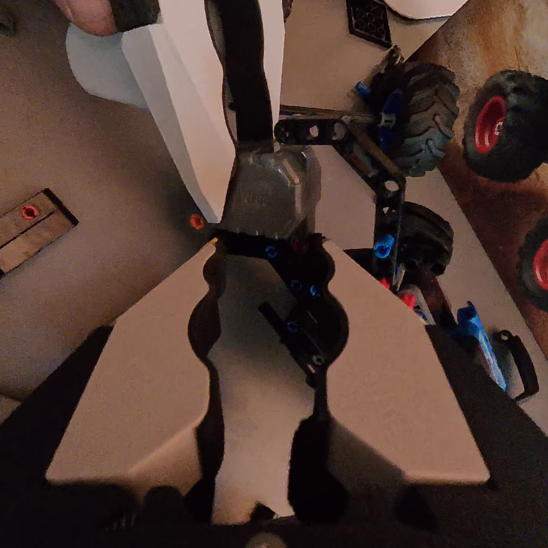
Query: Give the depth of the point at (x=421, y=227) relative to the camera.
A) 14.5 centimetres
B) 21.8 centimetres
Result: A) 14.5 centimetres
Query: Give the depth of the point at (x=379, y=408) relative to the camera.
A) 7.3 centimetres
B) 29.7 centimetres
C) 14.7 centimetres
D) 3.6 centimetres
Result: A) 7.3 centimetres
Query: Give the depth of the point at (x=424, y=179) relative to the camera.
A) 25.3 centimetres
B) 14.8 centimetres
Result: A) 25.3 centimetres
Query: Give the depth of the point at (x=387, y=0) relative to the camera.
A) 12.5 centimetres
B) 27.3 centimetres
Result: B) 27.3 centimetres
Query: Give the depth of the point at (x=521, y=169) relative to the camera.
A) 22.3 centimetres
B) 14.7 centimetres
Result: A) 22.3 centimetres
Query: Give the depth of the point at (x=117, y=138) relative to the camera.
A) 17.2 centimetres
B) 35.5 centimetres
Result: A) 17.2 centimetres
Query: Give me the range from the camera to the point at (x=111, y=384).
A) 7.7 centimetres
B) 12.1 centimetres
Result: A) 7.7 centimetres
